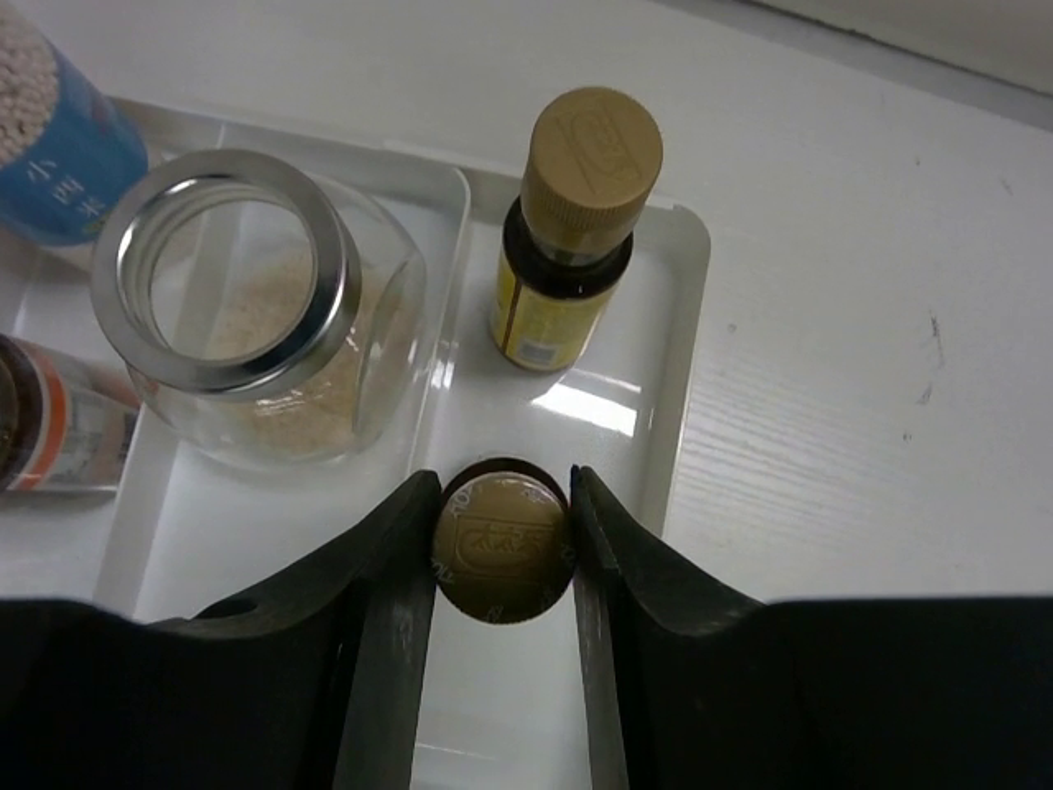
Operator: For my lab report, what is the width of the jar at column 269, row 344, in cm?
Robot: 11.0
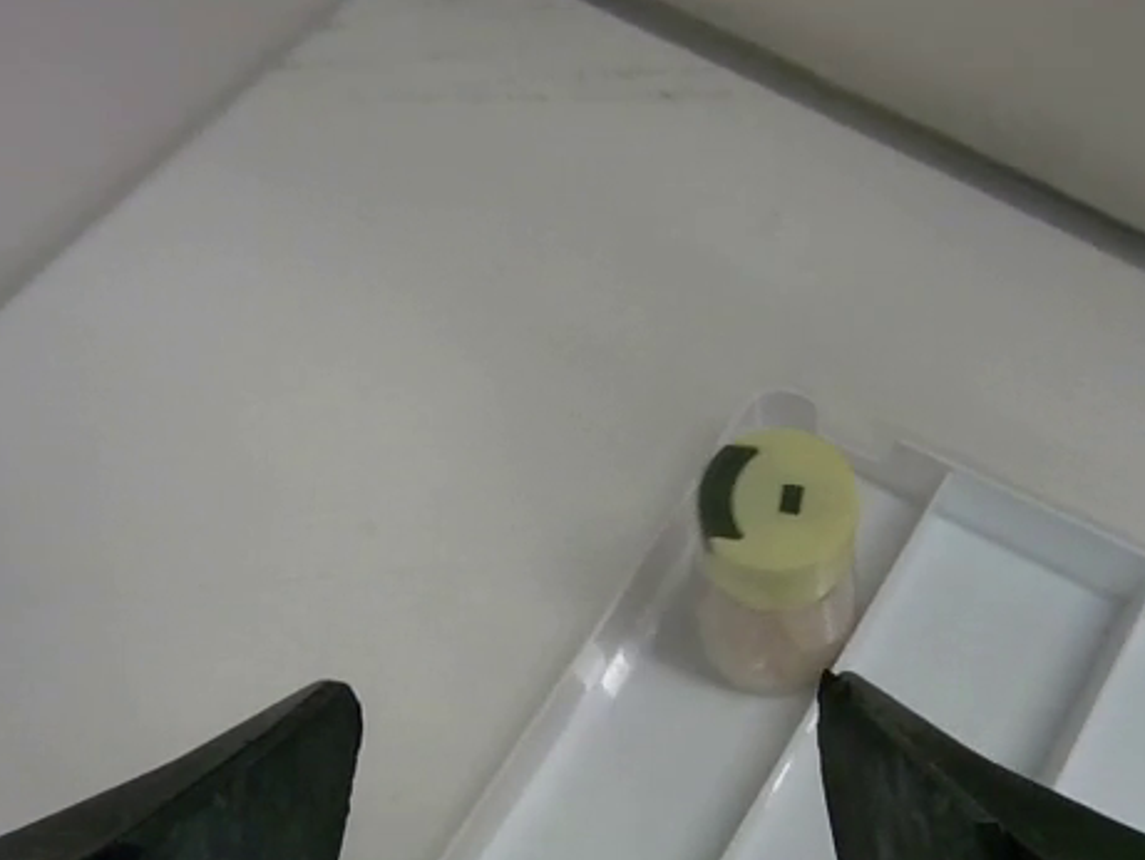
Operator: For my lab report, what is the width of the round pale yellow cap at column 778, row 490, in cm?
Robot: 4.4
